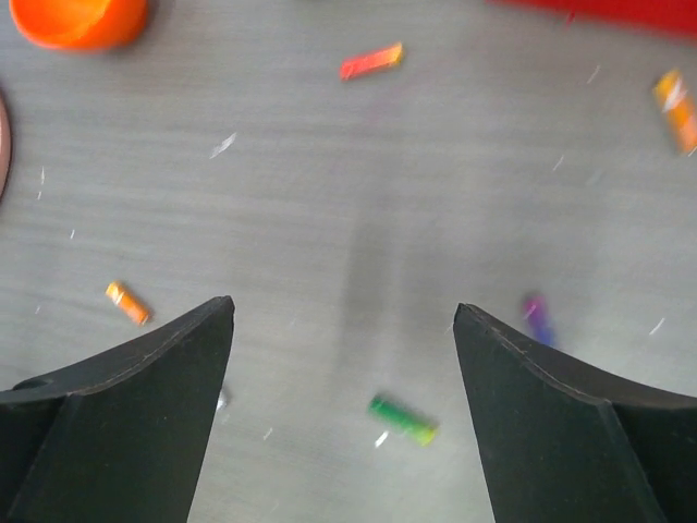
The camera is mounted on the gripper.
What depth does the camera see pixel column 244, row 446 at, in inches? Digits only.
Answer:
11.6
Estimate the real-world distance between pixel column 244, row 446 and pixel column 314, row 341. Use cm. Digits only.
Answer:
9.0
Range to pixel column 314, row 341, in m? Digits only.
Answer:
0.289
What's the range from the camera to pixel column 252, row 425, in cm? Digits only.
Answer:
29.5
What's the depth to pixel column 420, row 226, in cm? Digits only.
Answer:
27.7
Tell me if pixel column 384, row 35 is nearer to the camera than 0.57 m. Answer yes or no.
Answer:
yes
